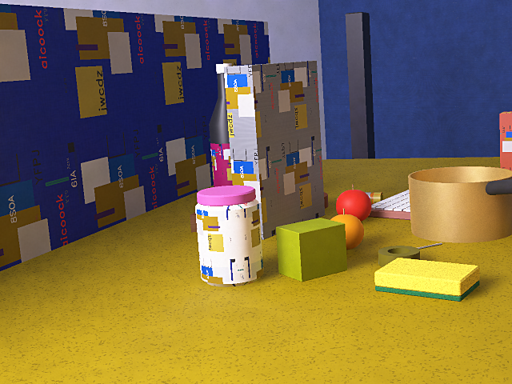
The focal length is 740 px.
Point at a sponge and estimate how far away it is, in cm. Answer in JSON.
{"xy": [428, 278], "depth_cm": 89.8}
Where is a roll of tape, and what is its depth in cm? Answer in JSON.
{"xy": [397, 253], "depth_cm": 107.2}
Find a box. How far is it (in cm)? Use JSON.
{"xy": [311, 249], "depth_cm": 100.4}
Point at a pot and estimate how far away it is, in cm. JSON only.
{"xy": [461, 204], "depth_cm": 113.6}
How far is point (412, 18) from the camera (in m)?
4.33
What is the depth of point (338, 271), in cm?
103.3
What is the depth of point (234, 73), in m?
1.23
